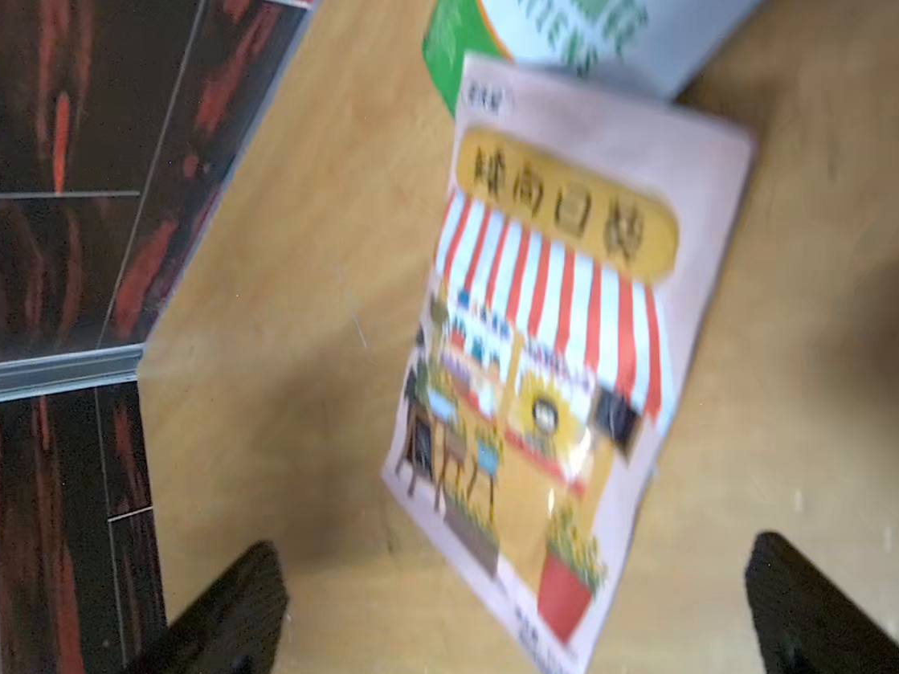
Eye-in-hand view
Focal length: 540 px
In real life, the orange illustrated seed packet is about 7.0 inches long.
